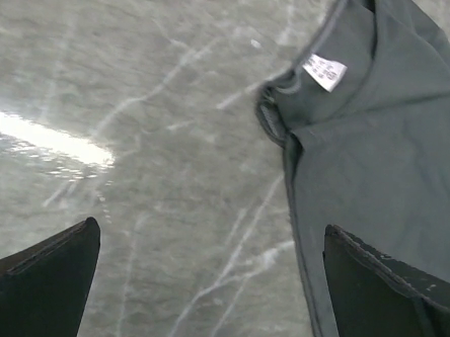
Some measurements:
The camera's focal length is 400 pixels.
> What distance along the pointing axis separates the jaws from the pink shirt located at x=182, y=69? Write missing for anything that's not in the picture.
missing
> State the distance between the gripper fingertips and the grey shirt located at x=409, y=152. Write missing for anything that's not in the picture.
approx. 28.1 cm
